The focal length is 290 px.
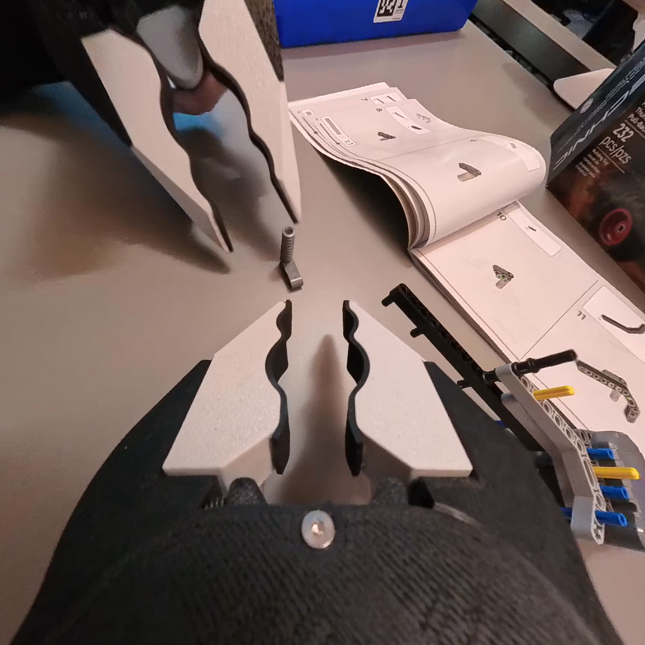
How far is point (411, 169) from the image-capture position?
0.200 meters

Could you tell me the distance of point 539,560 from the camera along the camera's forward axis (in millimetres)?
49

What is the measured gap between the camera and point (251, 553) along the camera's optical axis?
0.149ft

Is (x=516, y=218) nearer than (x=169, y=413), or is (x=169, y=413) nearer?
(x=169, y=413)

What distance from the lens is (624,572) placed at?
0.480 feet

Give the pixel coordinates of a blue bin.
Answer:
(368, 15)

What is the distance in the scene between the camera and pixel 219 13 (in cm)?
13.0

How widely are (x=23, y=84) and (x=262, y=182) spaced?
0.603ft

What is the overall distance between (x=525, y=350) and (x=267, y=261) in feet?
0.588

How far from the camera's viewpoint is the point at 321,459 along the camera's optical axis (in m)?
0.144

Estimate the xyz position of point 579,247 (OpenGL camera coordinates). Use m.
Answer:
(0.214, 0.062, -0.248)

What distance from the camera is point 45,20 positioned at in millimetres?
120

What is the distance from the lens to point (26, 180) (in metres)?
0.181

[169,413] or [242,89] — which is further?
[242,89]

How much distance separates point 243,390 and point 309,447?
80 mm

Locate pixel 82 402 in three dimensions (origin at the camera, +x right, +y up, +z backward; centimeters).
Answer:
(-11.7, -3.9, -13.6)

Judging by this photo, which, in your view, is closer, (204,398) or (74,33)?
(204,398)

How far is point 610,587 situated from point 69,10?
36.0 centimetres
